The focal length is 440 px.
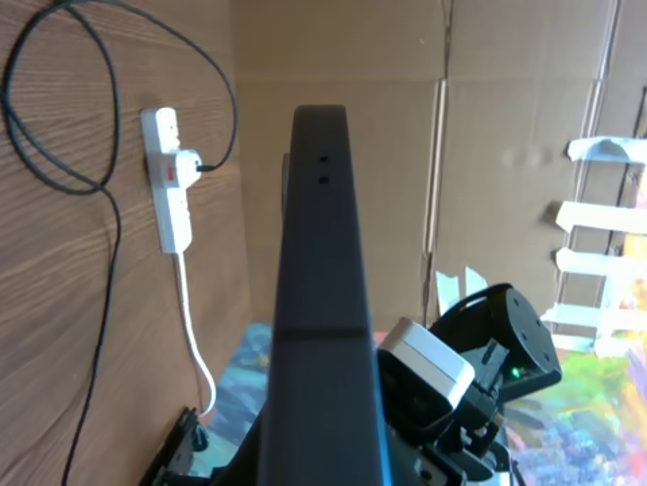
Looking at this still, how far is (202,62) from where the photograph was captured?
0.78m

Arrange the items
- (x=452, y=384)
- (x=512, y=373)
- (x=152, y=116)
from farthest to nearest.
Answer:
(x=152, y=116) → (x=512, y=373) → (x=452, y=384)

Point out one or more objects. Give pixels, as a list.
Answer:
- thick white cord [192, 336]

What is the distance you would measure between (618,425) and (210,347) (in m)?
1.07

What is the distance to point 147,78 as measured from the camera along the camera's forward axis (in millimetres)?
602

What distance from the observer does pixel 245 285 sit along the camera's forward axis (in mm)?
1061

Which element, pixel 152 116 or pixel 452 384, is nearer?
pixel 452 384

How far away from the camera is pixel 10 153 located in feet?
1.25

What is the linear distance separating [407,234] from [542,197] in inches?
11.83

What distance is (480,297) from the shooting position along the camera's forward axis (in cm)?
30.3

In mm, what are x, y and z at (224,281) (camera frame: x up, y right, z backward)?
(-81, -208, -922)

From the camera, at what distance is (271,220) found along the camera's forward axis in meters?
1.05

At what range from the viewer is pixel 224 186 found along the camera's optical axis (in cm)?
91.2

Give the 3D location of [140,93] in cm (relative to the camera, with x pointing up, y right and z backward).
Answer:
(20.0, -24.5, -58.7)

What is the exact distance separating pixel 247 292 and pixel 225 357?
0.622ft

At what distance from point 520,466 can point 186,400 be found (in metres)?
0.99

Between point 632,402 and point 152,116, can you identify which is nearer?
point 152,116

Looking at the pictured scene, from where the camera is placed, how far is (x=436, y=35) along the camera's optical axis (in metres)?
0.87
